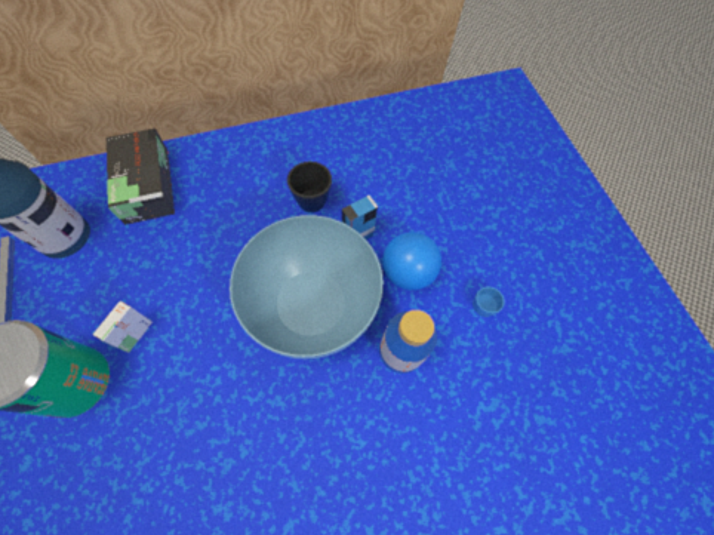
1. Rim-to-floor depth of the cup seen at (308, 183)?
Around 4 centimetres.
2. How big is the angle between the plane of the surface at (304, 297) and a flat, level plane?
Around 0 degrees.
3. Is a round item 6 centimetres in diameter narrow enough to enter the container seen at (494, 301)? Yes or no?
No.
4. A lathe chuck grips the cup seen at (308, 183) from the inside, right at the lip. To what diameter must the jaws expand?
Around 5 centimetres.
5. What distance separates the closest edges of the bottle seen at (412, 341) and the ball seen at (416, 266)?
Around 4 centimetres.
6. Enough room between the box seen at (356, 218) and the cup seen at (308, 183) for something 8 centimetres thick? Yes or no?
No.
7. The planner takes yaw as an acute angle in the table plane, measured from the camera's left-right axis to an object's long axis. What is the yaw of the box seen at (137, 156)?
Around 74 degrees.
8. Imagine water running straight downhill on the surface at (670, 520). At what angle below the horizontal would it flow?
Around 0 degrees.
